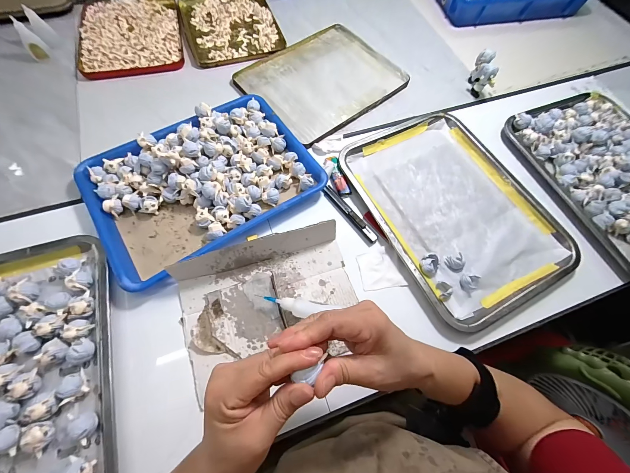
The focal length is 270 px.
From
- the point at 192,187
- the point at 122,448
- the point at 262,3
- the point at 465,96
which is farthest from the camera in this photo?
the point at 262,3

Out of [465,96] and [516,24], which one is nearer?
[465,96]

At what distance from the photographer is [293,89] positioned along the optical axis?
53.5 cm

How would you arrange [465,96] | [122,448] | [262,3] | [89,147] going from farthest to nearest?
1. [262,3]
2. [465,96]
3. [89,147]
4. [122,448]

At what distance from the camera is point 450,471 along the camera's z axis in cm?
20.5

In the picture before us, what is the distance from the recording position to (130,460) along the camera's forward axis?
292 millimetres

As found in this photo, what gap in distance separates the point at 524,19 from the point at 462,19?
0.161 meters

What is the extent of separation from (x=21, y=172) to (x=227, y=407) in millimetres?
525

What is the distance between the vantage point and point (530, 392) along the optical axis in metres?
0.274

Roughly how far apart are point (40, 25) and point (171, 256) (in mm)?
544

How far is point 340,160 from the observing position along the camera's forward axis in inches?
17.89

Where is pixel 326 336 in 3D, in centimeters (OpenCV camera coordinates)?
(0.9, 7.7, 20.5)

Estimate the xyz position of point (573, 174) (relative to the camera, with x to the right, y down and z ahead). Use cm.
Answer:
(41.9, -10.1, 43.3)

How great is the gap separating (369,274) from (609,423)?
1.311 ft

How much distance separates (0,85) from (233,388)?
71.7 centimetres

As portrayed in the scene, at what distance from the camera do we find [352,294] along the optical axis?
0.381m

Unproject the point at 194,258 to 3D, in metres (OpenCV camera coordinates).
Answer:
(-0.155, 0.028, 0.344)

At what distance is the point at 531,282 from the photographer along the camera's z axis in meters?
0.376

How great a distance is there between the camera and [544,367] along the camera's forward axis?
444mm

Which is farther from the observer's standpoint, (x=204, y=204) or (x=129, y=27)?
(x=129, y=27)

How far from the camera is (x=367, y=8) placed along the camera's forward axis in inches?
25.53

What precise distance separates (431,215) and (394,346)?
27.8cm

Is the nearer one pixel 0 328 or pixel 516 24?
pixel 0 328
